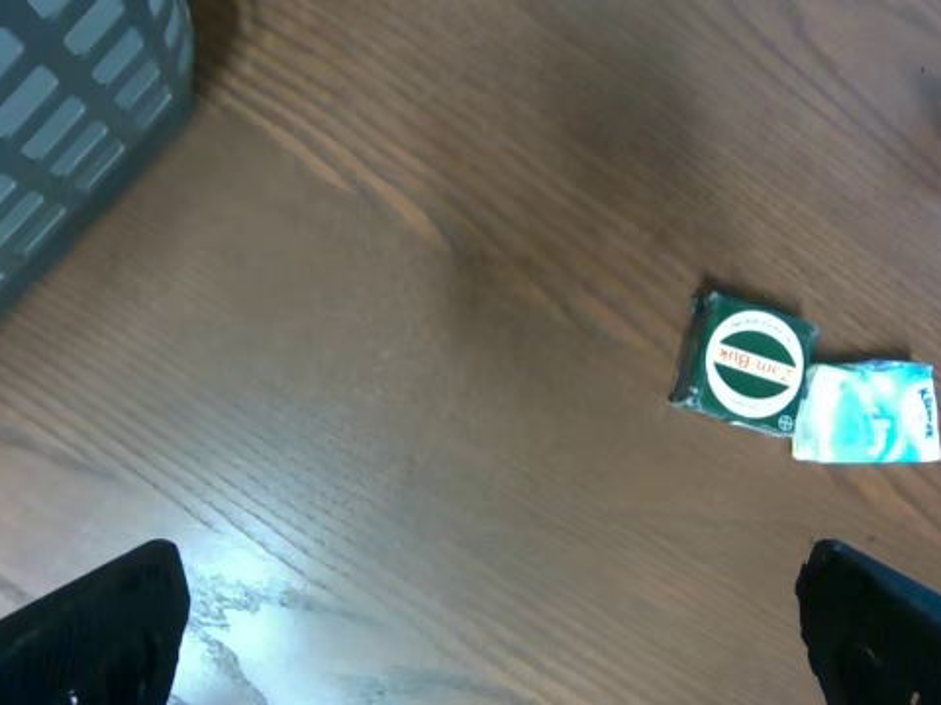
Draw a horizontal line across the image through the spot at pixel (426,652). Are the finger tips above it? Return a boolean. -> True.
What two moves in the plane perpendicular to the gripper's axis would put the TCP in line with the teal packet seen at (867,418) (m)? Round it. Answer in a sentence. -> It's 0.20m to the right and 0.10m down in the gripper's frame.
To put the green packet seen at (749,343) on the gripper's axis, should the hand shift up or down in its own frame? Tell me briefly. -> It's down in the gripper's frame.
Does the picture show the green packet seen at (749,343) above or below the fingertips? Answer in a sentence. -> In the picture, the green packet seen at (749,343) is above the fingertips.
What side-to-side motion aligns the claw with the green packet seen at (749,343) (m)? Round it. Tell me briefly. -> 0.14m to the right, roughly.
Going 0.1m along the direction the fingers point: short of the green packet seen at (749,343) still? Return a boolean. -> true
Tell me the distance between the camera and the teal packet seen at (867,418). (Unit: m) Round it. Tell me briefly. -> I'd estimate 0.33m.
